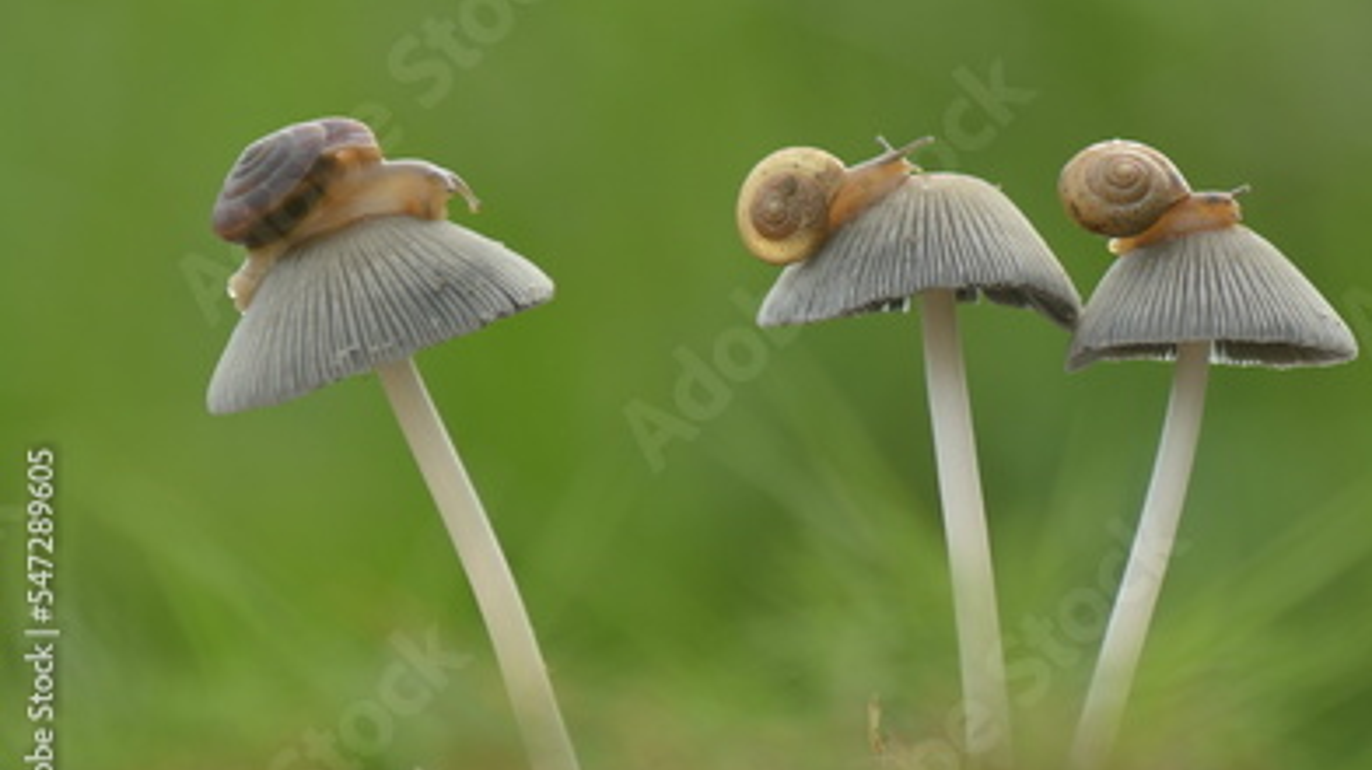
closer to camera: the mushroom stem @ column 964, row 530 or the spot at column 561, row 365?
the mushroom stem @ column 964, row 530
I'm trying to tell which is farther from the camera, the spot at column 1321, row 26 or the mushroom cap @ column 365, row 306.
the spot at column 1321, row 26
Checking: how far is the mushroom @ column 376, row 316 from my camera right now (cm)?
17 cm
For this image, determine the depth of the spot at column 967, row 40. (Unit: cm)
27 cm
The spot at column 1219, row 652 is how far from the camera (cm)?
21 cm
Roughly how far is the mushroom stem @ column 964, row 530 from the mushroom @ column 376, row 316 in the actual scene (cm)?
4 cm
